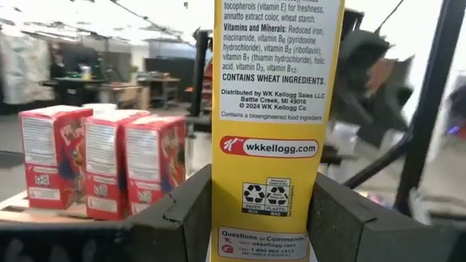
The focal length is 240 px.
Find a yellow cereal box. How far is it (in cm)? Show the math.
Location: (273, 124)
Edge pixels: (211, 130), (325, 131)
Size in the image = √((325 − 211)² + (131 − 130)²) = 114 px
Real size ≈ 3.9 cm
Depth = focal length × real size ÷ size in the image = 240 × 3.9 ÷ 114 = 8.2 cm
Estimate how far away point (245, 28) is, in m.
0.075
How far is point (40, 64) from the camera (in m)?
4.794
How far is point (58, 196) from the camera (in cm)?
28.0
